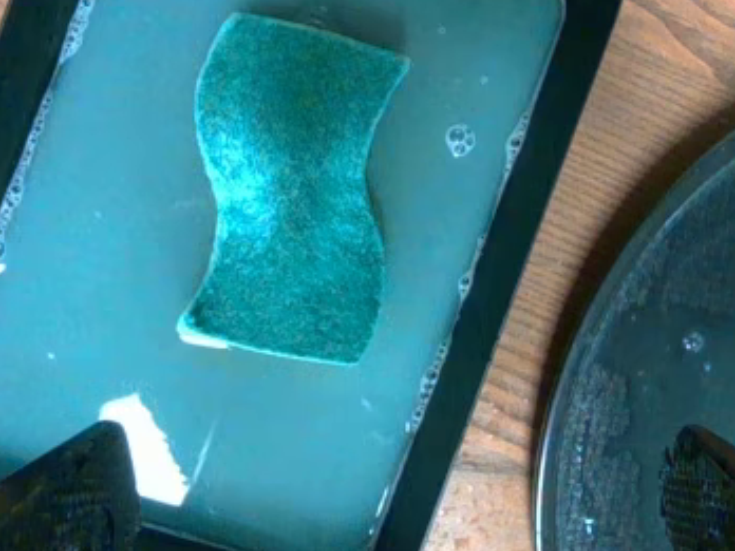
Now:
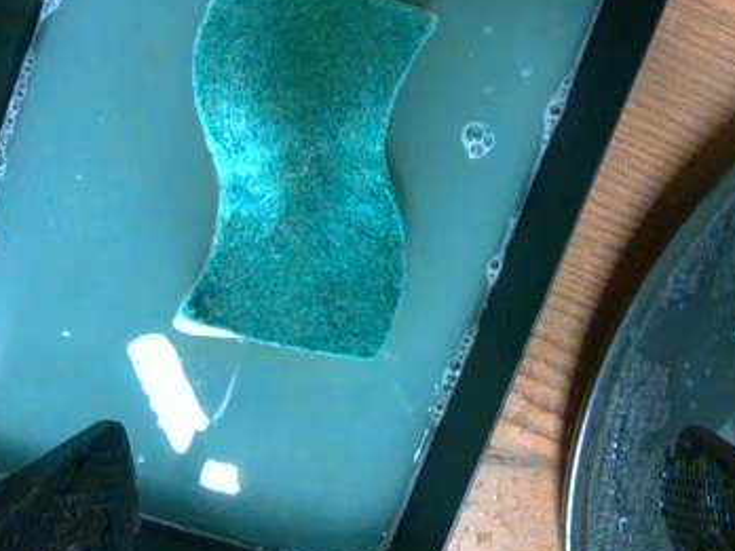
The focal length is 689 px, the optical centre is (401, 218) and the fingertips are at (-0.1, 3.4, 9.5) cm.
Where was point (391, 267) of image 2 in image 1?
[372, 280]
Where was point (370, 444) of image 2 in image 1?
[354, 449]
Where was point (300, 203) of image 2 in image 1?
[291, 222]
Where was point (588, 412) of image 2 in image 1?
[551, 418]
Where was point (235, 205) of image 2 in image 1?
[232, 226]
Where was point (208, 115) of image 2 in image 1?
[208, 145]
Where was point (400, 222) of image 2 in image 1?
[379, 241]
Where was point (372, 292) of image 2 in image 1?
[355, 302]
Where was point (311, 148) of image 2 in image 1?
[300, 173]
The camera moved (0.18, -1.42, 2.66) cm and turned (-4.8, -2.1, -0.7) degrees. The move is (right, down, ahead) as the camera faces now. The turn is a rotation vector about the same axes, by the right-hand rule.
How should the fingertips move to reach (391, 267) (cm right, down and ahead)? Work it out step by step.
Match in image 1: (372, 280)
Lens distortion: small
Corrected for the turn = (372, 280) rotated by (4.8, 2.1, 0.7) degrees = (397, 222)
Disparity in y = 222 - 267 = -45 px
Pixels from centre = 222 - 218 = 4 px
Depth = (focal length · move down - pixels from centre · move ahead) / disparity = (689 · (-1.42) - 4 · 2.66) / (-45) = (-978.38 - 10.64) / (-45) = -989.02 / (-45) = 22.0 cm
Right of the camera = (x - centre x) · depth / focal length = (391 - 401) · 22.0 / 689 = -0.3 cm
Down from the camera = (y - centre y) · depth / focal length = (267 - 218) · 22.0 / 689 = 1.6 cm
From the fingertips = (right, down, depth) - fingertips = (-0.3, 1.6, 22.0) - (-0.1, 3.4, 9.5) = (-0.2, -1.8, 12.5) cm
Would the fingertips close on that exact spot? no
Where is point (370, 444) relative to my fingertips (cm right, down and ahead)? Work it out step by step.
Match in image 1: (354, 449)
Lens distortion: small
Corrected for the turn = (354, 449) rotated by (4.8, 2.1, 0.7) degrees = (378, 386)
Disparity in y = 386 - 444 = -58 px
Pixels from centre = 386 - 218 = 168 px
Depth = (focal length · move down - pixels from centre · move ahead) / disparity = (689 · (-1.42) - 168 · 2.66) / (-58) = (-978.38 - 446.88) / (-58) = -1425.26 / (-58) = 24.6 cm
Right of the camera = (x - centre x) · depth / focal length = (370 - 401) · 24.6 / 689 = -1.1 cm
Down from the camera = (y - centre y) · depth / focal length = (444 - 218) · 24.6 / 689 = 8.1 cm
From the fingertips = (right, down, depth) - fingertips = (-1.1, 8.1, 24.6) - (-0.1, 3.4, 9.5) = (-1.0, 4.7, 15.1) cm
Would the fingertips close on that exact spot? no
